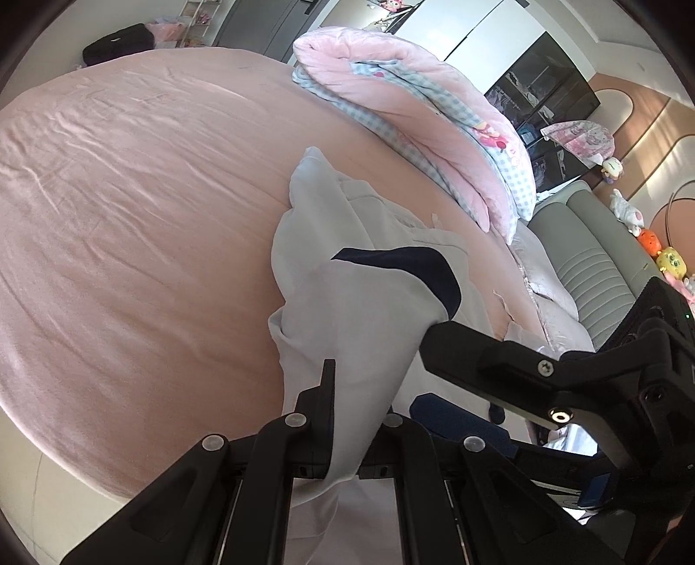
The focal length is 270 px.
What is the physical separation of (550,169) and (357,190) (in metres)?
2.569

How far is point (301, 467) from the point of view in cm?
6.9

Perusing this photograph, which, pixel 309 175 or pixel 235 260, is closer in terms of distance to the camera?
pixel 235 260

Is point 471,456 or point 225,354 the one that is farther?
point 225,354

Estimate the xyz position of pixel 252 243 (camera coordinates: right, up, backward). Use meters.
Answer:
(-0.084, 0.049, -0.230)

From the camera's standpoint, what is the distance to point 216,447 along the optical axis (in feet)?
0.214

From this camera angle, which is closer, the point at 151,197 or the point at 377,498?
the point at 377,498

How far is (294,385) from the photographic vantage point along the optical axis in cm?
15.5

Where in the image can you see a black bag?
(117, 41)

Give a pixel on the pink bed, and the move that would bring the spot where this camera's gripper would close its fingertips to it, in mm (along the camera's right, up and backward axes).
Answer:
(130, 208), offset (-189, 113, -41)

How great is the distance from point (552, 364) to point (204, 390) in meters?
0.171

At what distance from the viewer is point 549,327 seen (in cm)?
65.4

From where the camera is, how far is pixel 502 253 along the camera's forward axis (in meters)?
0.791

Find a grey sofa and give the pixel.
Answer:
(587, 278)

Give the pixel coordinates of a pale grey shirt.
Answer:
[390,244]

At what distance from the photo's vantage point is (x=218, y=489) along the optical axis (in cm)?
5.2

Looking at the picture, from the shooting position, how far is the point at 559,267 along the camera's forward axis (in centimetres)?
103.8

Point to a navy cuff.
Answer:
(416, 270)

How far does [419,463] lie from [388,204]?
1.377 feet

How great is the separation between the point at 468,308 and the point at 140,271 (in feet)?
1.287

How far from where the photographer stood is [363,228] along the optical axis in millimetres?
290

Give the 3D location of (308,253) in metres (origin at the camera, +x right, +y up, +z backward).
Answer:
(-0.031, 0.037, -0.226)
